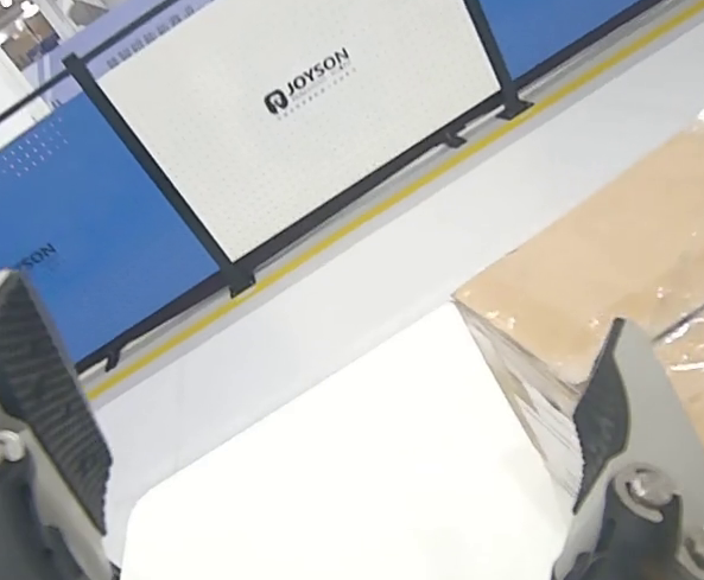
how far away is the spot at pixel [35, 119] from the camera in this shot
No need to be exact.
89 inches
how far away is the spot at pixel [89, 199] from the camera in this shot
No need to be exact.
93 inches
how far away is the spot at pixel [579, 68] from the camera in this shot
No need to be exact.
102 inches
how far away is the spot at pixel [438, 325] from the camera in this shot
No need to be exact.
23 inches
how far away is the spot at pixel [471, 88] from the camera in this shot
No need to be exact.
101 inches
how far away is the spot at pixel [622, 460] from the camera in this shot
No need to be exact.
4 inches
